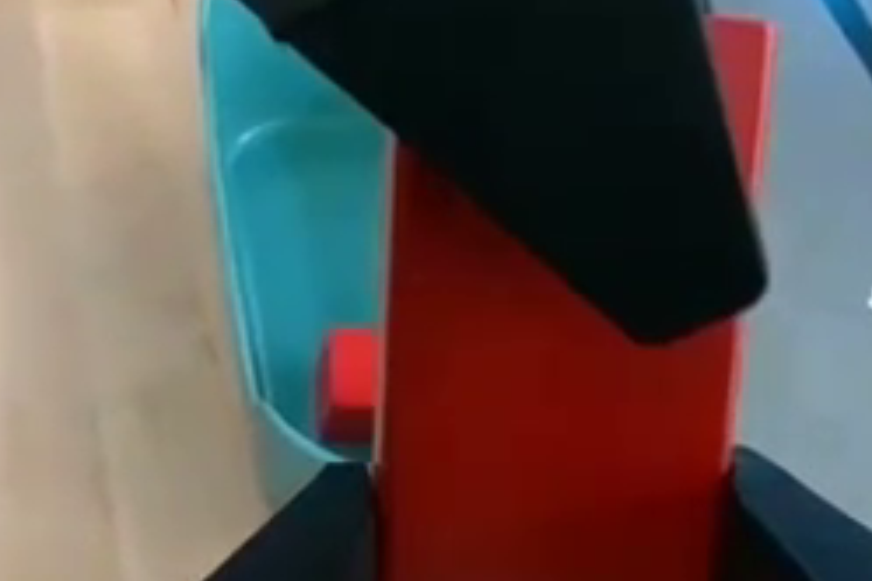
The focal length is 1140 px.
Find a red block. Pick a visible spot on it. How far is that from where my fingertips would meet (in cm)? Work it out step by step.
Where the fingertips would meet: at (530, 504), depth ≈ 10.9 cm
Red block: at (558, 428), depth ≈ 9.3 cm
Ahead = object depth - fingertip depth = 9.3 - 10.9 = -1.6 cm
Right of the fingertips ≈ 0.1 cm
Down from the fingertips ≈ -0.9 cm
Straight-line distance = √(ahead² + right² + down²) = √((-1.6)² + 0.1² + (-0.9)²) = 1.8 cm
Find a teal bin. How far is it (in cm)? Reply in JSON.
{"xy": [302, 148], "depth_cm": 46.3}
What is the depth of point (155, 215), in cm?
43.1
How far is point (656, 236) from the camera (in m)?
0.086
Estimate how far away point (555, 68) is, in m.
0.076
